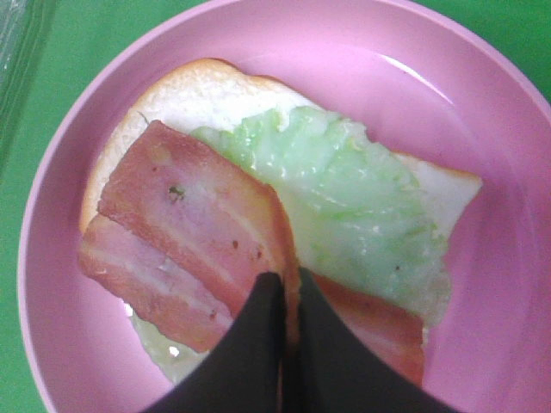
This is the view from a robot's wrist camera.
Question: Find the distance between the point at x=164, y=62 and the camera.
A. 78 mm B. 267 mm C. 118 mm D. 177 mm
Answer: D

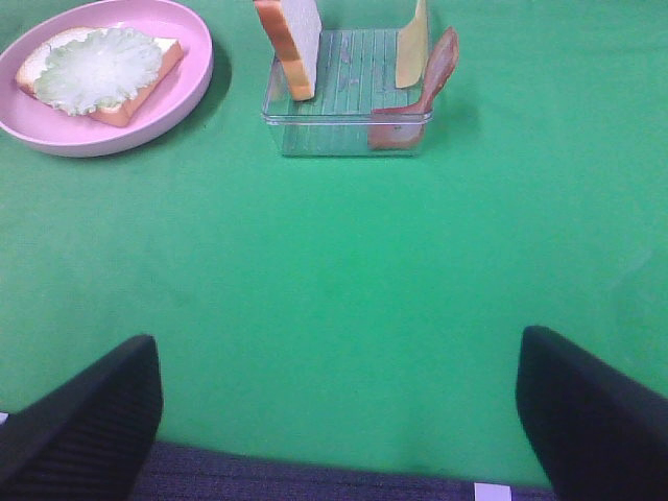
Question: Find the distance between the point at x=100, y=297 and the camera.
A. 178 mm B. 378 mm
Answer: B

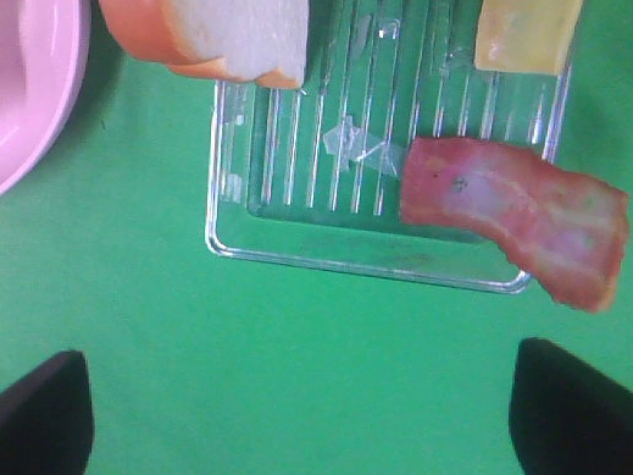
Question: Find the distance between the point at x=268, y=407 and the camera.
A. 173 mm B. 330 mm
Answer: B

